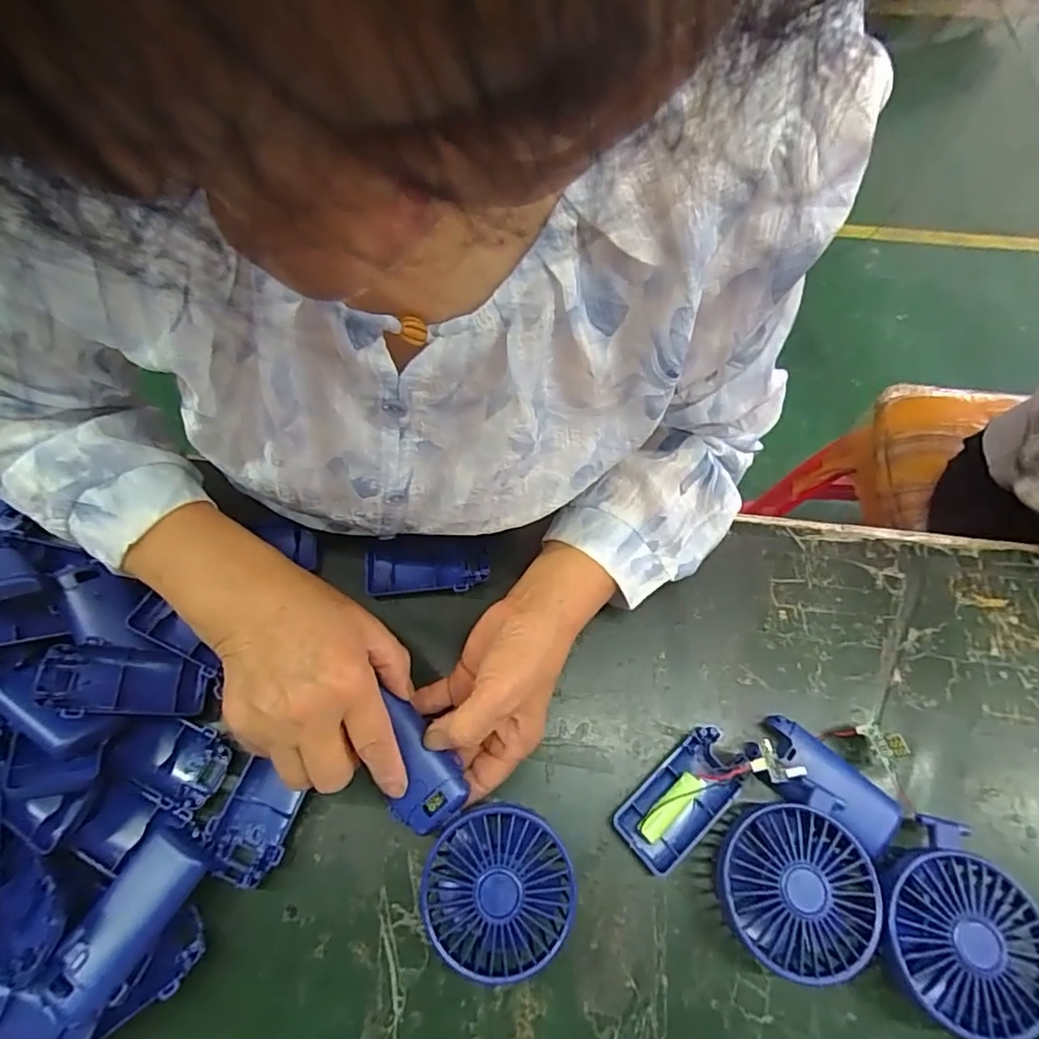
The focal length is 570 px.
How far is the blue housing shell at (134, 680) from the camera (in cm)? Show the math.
Endpoints: (34, 676), (209, 684)
Actual size ≈ 11.8 cm
Size in the image = √((209 − 34)² + (684 − 676)²) = 175 px
Depth = focal length × actual size / size in the image = 570 × 11.8 / 175 = 38.4 cm
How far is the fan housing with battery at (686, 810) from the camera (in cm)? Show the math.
Endpoints: (756, 744), (642, 865)
Actual size ≈ 11.1 cm
Size in the image = √((756 − 642)² + (865 − 744)²) = 166 px
Depth = focal length × actual size / size in the image = 570 × 11.1 / 166 = 38.1 cm
